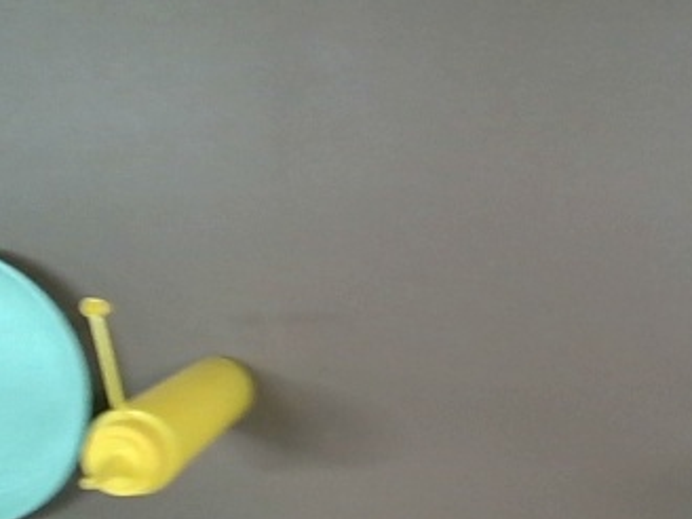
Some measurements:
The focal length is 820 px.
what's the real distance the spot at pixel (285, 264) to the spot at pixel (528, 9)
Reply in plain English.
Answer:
Between the spot at pixel (285, 264) and the spot at pixel (528, 9), the distance is 225 millimeters.
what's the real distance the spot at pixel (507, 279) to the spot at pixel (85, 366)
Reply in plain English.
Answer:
Between the spot at pixel (507, 279) and the spot at pixel (85, 366), the distance is 286 millimeters.
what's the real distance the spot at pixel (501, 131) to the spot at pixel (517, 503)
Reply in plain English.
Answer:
Between the spot at pixel (501, 131) and the spot at pixel (517, 503), the distance is 250 millimeters.
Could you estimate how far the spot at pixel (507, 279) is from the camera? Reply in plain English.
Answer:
The distance between the camera and the spot at pixel (507, 279) comes out to 528 millimeters.
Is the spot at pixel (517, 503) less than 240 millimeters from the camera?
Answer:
no
